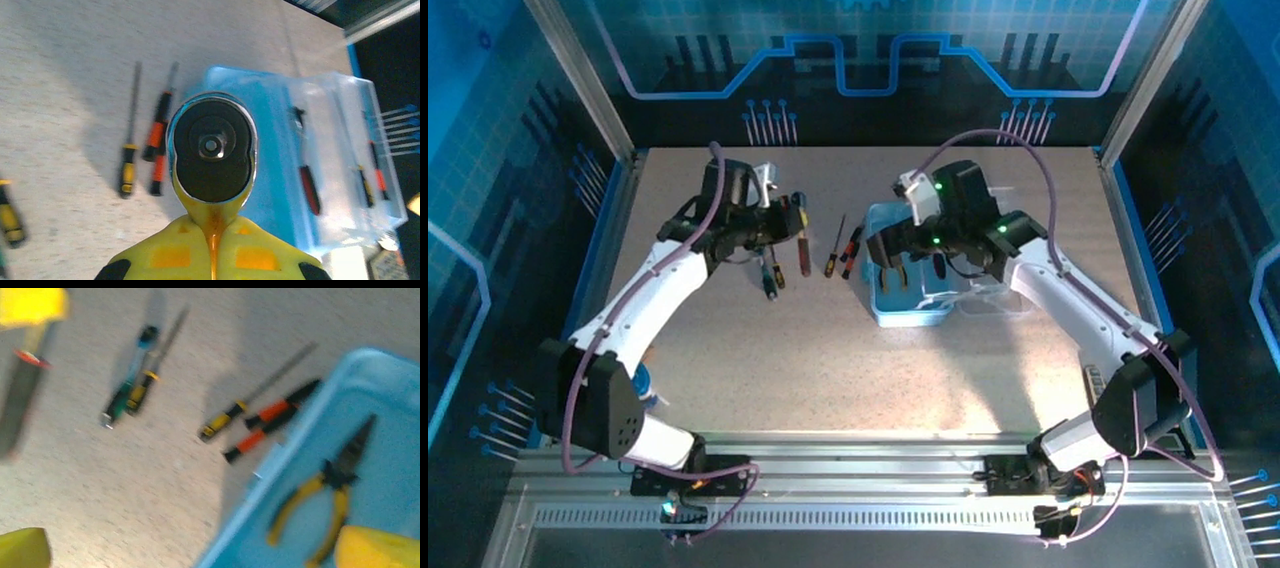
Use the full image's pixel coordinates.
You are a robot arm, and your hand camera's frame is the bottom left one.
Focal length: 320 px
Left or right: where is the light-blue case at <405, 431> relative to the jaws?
Right.
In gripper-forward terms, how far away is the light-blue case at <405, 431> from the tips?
197 mm.
